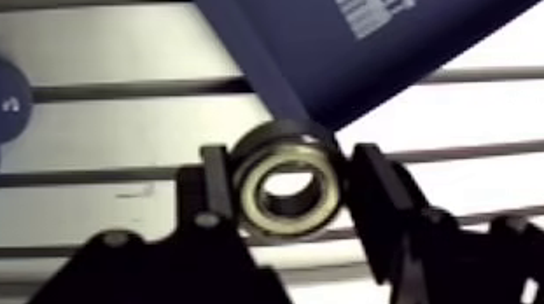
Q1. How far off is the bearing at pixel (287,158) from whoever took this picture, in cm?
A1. 17.7cm

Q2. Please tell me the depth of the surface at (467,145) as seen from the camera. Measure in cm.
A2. 39.2cm

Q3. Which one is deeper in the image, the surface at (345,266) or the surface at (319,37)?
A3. the surface at (345,266)

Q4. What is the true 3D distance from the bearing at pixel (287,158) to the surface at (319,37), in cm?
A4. 16.8cm

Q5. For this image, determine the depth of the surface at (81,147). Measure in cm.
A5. 34.4cm

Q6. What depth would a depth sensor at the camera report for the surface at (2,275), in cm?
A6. 37.7cm

